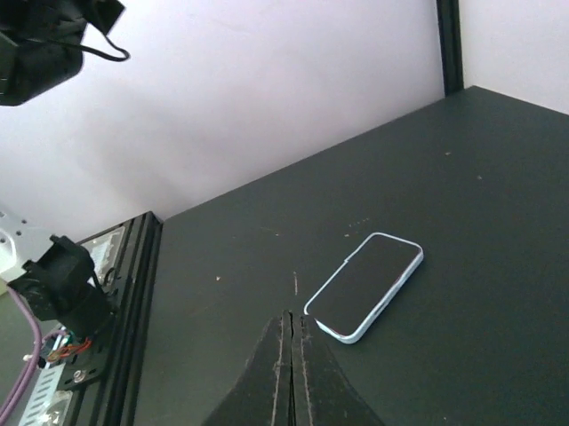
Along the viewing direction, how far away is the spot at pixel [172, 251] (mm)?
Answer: Looks like 628 millimeters.
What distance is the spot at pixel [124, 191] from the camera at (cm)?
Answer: The depth is 75.3 centimeters.
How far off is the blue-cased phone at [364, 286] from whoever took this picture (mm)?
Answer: About 400 millimeters.
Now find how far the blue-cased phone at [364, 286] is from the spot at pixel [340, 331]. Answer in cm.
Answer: That's roughly 6.3 centimeters.
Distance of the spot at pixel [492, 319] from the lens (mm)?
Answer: That's 329 millimeters.
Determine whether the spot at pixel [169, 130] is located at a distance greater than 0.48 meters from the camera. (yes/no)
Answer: yes
